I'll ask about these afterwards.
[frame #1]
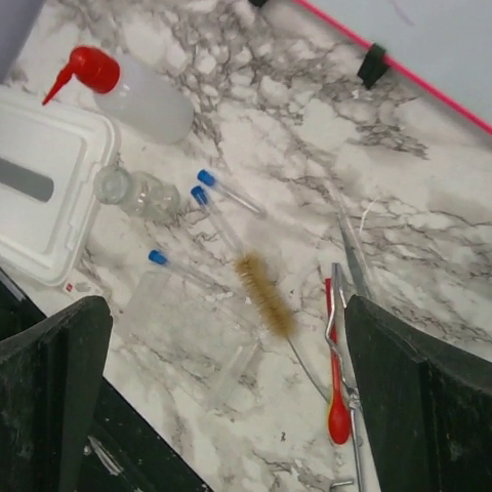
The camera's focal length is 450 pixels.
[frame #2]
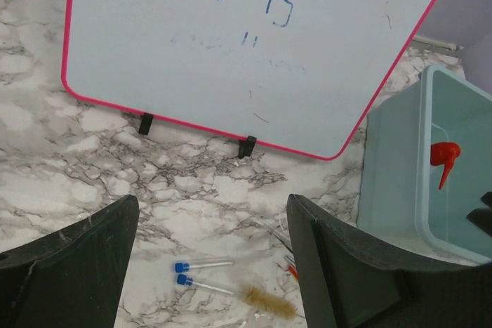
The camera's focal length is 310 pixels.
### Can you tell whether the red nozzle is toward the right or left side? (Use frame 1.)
left

